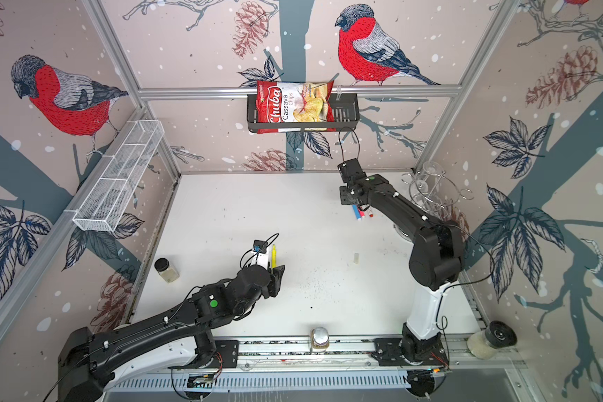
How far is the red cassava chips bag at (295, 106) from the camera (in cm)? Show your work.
Opposite edges: (294, 81), (296, 131)
Physical size: about 16.5 cm
Apparent size = sqrt((296 - 294)^2 + (131 - 81)^2) = 50 px
Focal length: about 250 px
Distance from the camera = focal length * physical size / apparent size = 250 * 16.5 / 50 = 82.5 cm
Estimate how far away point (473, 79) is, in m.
0.895
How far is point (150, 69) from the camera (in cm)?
90.0
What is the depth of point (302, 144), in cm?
117.4
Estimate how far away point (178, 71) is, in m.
0.905
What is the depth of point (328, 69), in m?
0.916
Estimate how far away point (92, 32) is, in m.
0.768
